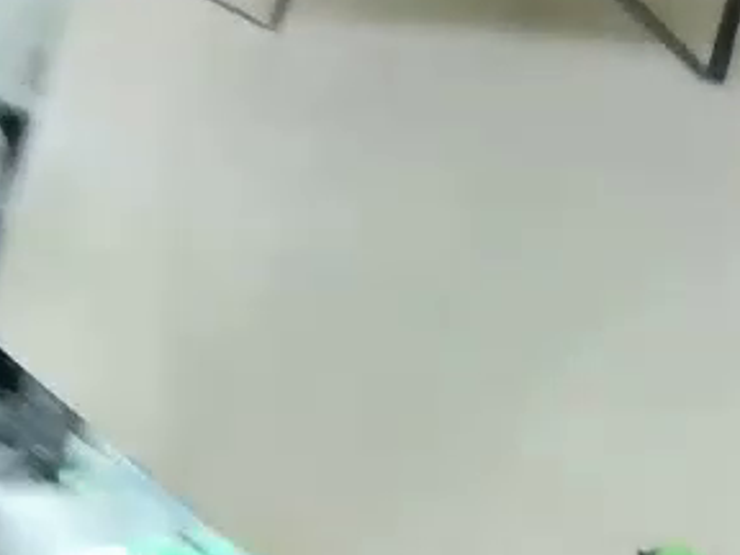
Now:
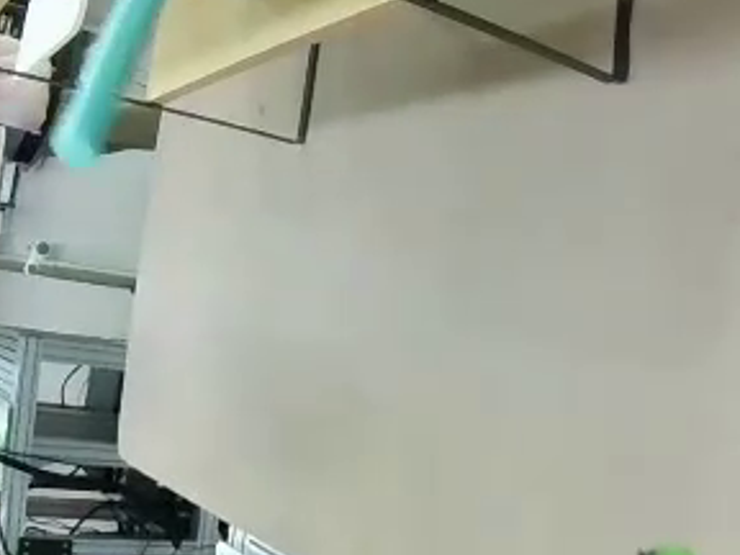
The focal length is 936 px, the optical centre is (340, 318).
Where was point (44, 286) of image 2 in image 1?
out of view
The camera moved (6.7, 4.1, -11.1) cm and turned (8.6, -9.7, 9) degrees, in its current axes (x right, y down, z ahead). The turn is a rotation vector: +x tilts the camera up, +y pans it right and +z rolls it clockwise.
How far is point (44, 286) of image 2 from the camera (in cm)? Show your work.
Same point in image 1: out of view, so can't triangulate
Depth by eye ≈ 318.8 cm
